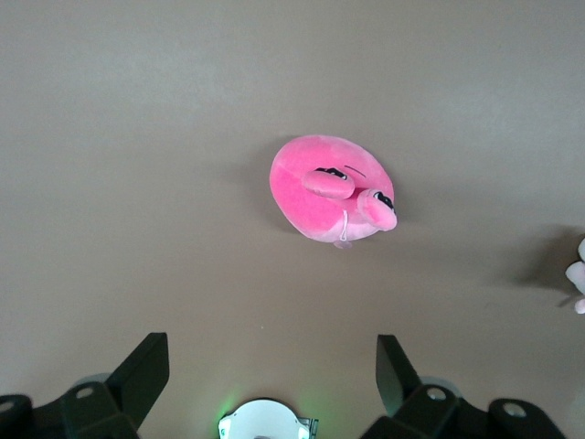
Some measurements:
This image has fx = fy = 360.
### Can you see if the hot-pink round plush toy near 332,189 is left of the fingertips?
no

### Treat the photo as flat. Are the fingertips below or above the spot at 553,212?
below

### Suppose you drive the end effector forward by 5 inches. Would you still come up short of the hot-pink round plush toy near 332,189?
yes

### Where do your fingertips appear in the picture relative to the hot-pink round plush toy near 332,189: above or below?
below

